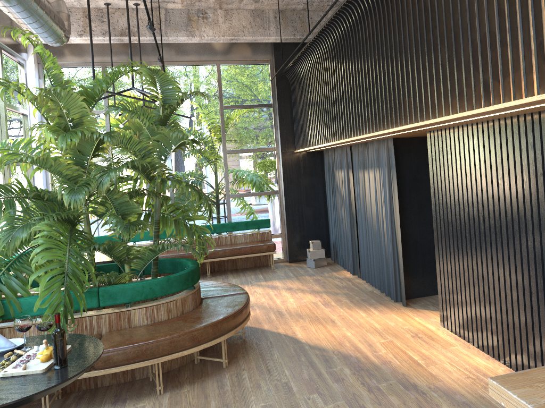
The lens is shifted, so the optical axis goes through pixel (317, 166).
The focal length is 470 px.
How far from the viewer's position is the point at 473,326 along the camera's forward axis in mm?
4301

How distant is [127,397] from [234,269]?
4641 mm

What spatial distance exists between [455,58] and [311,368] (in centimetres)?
283

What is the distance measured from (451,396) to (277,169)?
5867 mm

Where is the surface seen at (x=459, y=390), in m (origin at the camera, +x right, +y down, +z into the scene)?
(1.07, 1.68, 3.54)

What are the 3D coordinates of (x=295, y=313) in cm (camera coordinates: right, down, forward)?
(-27, 177, 569)

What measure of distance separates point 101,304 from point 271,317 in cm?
210

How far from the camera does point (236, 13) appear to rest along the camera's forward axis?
7844 millimetres

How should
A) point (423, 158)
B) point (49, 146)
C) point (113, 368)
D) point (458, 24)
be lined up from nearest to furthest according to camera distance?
1. point (458, 24)
2. point (113, 368)
3. point (49, 146)
4. point (423, 158)

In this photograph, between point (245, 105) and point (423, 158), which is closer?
point (423, 158)

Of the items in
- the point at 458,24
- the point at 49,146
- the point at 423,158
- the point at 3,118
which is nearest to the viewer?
the point at 458,24

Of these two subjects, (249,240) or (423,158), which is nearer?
(423,158)

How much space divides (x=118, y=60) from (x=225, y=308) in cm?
545

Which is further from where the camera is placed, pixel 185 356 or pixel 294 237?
pixel 294 237

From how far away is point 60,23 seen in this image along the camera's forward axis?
5.66 meters

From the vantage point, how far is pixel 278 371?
4.10 metres

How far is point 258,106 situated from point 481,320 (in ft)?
19.0

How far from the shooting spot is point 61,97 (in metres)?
4.42

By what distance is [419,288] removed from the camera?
19.5 ft

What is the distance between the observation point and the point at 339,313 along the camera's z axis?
5.57m

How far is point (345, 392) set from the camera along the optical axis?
3633 mm

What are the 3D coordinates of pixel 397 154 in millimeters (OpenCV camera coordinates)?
(994, -143, 5895)

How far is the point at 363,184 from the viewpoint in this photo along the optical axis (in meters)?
6.74
